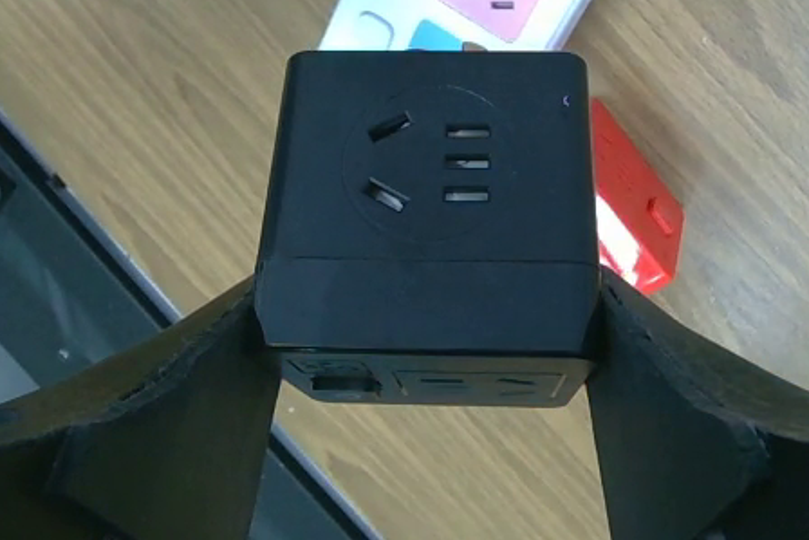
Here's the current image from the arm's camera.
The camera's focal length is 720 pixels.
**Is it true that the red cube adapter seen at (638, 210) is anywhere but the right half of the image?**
No

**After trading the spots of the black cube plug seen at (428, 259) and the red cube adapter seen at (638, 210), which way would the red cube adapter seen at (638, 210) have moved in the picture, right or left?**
Left

